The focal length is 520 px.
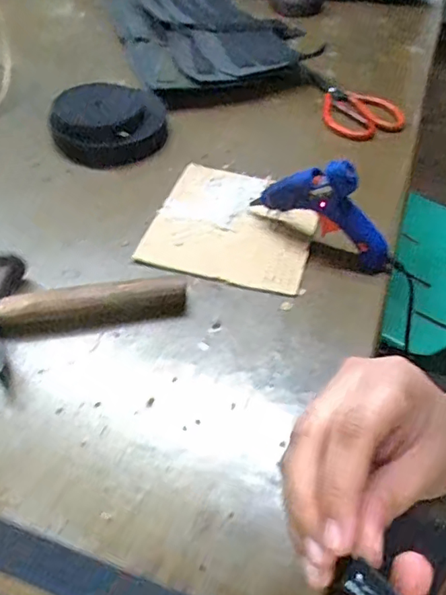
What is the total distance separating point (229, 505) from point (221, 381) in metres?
0.093

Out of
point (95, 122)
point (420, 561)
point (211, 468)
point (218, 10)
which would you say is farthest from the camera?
point (218, 10)

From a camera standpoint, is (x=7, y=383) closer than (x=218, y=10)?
Yes

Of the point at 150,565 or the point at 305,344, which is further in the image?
the point at 305,344

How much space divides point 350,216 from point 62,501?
0.321 m

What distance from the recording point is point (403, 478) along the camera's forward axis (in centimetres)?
21.4

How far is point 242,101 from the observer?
0.663m

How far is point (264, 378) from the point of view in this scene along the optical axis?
1.364ft

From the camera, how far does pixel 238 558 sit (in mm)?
328

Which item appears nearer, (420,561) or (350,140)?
(420,561)

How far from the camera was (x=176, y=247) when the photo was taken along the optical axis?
1.636 feet

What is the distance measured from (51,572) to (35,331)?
7.03 inches

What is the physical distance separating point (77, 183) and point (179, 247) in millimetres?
142

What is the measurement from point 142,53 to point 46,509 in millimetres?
580

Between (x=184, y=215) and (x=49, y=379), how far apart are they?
0.670 ft

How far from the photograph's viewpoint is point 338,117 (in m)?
0.651

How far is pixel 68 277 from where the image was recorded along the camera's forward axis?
0.479 metres

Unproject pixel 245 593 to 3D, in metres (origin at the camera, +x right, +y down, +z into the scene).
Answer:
(0.014, 0.172, 0.312)

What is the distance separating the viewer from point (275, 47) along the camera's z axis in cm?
70.3

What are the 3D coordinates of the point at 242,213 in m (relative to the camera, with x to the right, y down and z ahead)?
(0.020, -0.086, 0.531)

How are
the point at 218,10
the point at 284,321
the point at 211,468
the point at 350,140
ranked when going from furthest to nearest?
the point at 218,10
the point at 350,140
the point at 284,321
the point at 211,468

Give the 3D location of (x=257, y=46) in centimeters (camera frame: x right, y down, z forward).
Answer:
(4.8, -34.7, 70.7)

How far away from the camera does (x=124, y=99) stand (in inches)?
23.17
